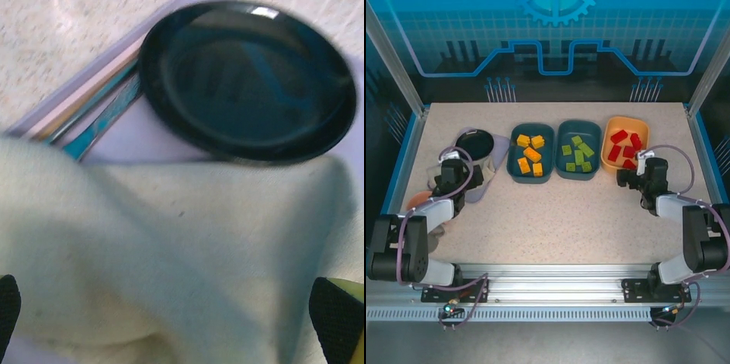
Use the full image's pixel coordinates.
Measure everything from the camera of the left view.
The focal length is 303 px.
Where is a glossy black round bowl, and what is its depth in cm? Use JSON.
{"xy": [249, 78], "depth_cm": 21.7}
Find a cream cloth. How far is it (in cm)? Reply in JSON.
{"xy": [145, 245], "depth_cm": 12.6}
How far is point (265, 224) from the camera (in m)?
0.153
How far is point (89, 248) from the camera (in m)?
0.121
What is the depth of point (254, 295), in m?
0.138
